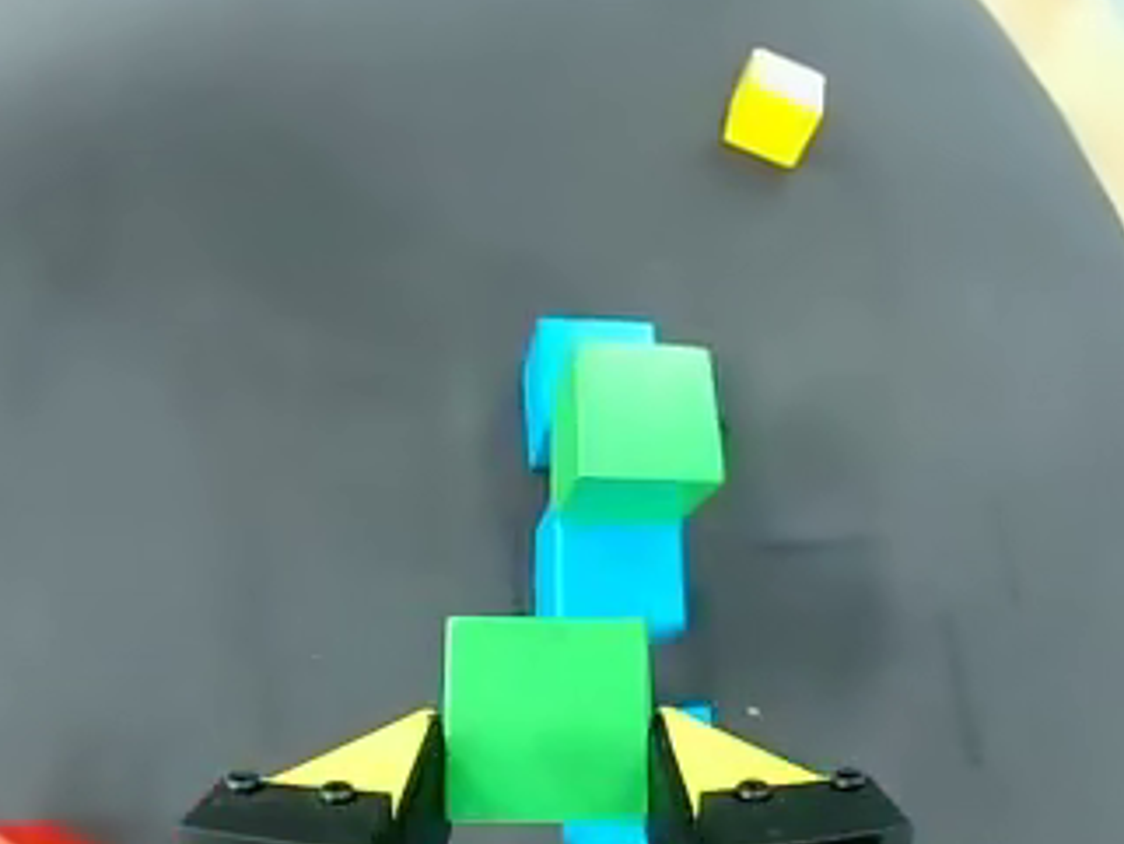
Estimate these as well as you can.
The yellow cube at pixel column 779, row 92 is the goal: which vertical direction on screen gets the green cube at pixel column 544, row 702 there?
Up

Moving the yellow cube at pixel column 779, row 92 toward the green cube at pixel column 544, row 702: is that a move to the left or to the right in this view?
Left

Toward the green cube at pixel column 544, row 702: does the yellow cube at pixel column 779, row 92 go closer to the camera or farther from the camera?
Closer

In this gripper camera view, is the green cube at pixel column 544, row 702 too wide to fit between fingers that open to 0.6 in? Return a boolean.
True

